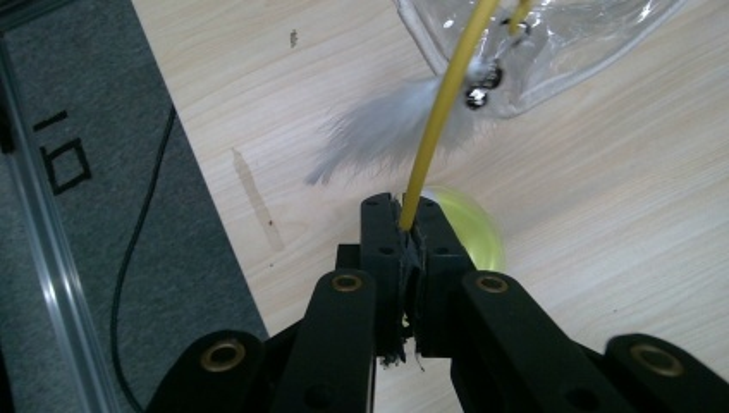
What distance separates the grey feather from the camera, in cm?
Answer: around 28.9 cm
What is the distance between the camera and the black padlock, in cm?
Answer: I can't see the black padlock here.
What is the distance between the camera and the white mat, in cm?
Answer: I can't answer that: there isn't a white mat in the photo.
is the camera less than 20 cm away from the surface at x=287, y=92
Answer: nope
